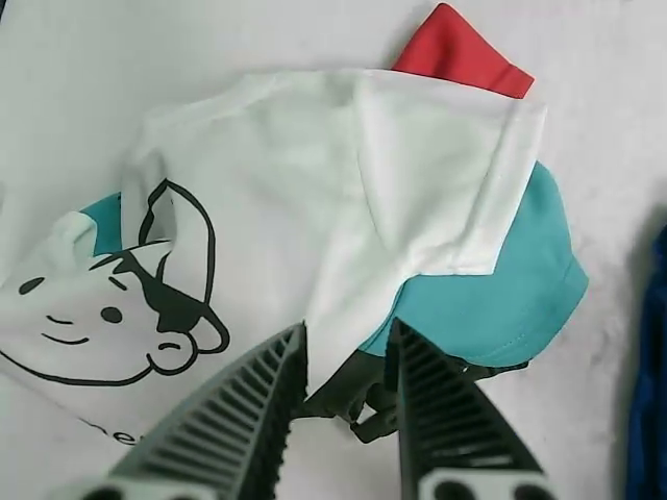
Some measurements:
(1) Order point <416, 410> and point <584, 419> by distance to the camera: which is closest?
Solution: point <416, 410>
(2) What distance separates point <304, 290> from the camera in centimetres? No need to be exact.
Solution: 20 cm
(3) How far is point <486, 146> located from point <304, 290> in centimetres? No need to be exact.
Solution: 11 cm
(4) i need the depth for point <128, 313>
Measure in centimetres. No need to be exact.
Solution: 20 cm
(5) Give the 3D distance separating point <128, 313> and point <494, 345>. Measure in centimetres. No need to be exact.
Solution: 16 cm
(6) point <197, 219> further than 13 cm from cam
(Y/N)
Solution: Y
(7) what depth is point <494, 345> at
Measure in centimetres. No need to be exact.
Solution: 21 cm
